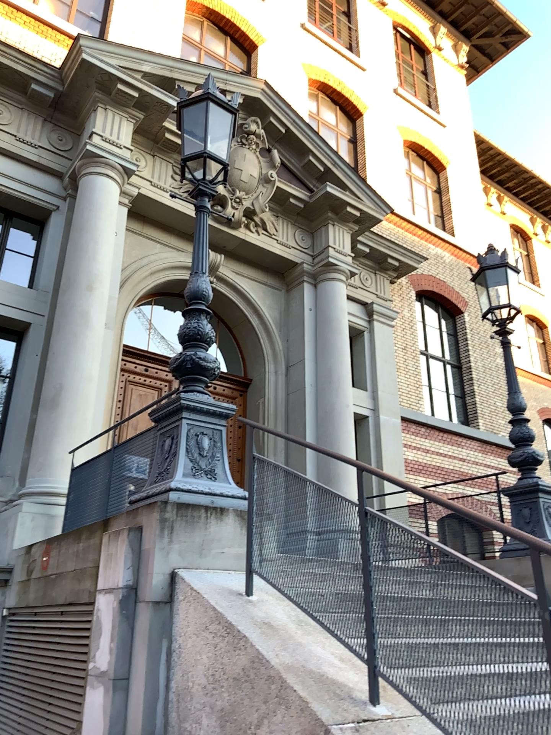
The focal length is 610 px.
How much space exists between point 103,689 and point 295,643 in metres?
1.23

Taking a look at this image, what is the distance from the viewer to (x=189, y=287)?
4777 millimetres

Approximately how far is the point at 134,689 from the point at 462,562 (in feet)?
6.86

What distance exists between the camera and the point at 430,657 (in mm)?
2242

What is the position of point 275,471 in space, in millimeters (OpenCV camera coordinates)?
(7, 638, 3502)

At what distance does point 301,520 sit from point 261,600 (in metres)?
0.53

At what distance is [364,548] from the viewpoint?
272 cm

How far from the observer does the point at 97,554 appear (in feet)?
12.5

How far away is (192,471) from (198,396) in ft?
1.87

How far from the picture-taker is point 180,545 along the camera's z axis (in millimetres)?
3607

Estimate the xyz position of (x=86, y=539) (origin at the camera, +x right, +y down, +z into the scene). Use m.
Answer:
(-1.27, 1.22, 4.12)

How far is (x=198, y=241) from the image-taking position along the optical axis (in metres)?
4.87

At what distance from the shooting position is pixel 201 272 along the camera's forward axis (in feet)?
15.9

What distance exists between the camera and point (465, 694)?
2074 mm

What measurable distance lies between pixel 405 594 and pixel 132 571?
1777mm

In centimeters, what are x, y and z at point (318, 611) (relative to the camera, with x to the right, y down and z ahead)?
(21, 122, 295)

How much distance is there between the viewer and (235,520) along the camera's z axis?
3891 millimetres
